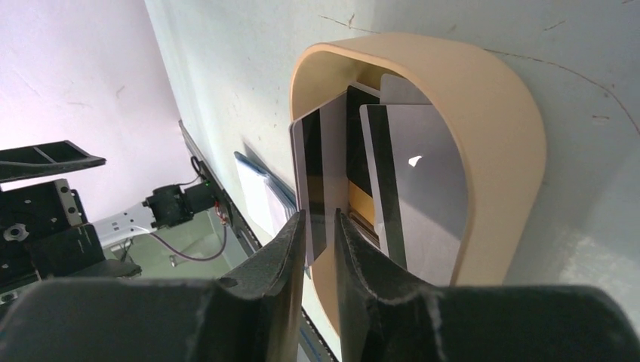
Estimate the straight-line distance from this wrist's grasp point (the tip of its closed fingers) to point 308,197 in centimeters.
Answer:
2.1

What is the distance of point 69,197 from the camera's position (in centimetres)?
29.6

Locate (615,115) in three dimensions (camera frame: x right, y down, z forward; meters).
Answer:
(0.079, -0.018, 0.087)

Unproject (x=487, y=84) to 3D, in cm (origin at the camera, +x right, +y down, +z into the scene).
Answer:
(4.7, -2.8, 9.3)

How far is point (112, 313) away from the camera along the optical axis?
0.031m

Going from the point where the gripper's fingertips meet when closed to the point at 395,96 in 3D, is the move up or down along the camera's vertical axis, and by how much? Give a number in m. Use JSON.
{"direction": "up", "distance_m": 0.050}

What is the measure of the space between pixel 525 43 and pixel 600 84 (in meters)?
0.024

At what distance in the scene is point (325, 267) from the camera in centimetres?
21.7

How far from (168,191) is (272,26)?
56.7 centimetres

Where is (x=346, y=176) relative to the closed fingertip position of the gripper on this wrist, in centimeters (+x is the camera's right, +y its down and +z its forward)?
(1.5, -2.0, 3.5)

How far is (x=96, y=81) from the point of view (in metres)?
0.771

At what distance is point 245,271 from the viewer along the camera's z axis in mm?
82

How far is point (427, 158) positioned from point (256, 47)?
8.29 inches

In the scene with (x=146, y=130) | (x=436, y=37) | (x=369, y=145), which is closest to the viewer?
(x=436, y=37)

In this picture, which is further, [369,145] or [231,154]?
[231,154]

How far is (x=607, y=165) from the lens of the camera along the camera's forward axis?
0.302ft

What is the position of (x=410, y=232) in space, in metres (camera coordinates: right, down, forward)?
(0.040, 0.023, 0.146)

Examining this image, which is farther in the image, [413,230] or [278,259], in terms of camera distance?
[413,230]

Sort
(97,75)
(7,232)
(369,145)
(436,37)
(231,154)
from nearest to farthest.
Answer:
1. (436,37)
2. (369,145)
3. (7,232)
4. (231,154)
5. (97,75)

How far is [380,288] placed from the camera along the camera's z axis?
6.8 centimetres

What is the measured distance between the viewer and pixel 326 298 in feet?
0.730

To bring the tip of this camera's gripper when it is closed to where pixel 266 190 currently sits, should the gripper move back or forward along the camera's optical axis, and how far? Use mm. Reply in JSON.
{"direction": "forward", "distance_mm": 216}

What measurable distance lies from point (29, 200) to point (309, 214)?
26.7 cm

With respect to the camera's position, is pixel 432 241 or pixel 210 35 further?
pixel 210 35

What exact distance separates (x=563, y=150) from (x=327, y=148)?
97mm

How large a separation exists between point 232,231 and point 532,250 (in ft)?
2.391

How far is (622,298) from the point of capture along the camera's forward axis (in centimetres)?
10.1
